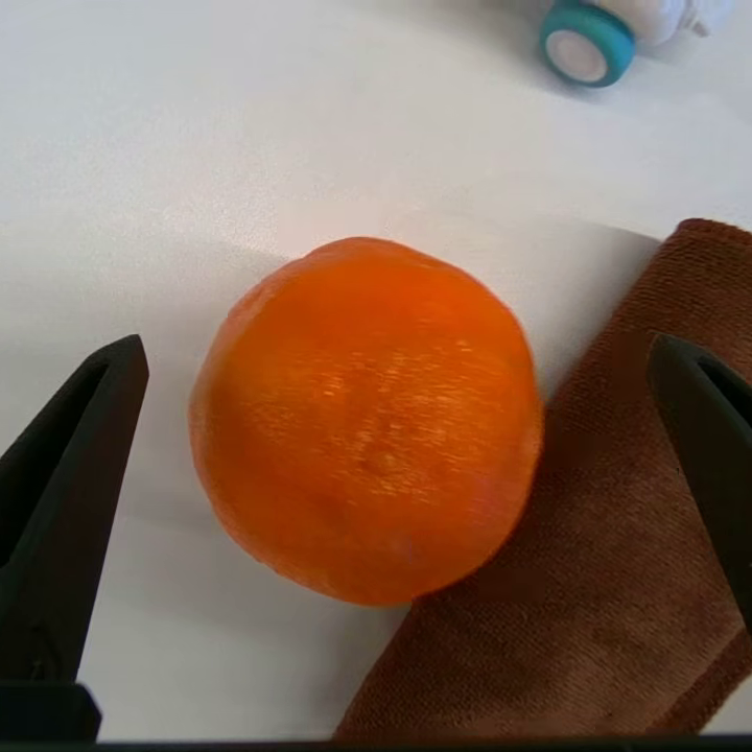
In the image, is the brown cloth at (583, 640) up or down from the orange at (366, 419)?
Down.

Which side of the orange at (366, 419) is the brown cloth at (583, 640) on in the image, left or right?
Right.

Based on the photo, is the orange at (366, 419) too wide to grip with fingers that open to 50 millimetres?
Yep.

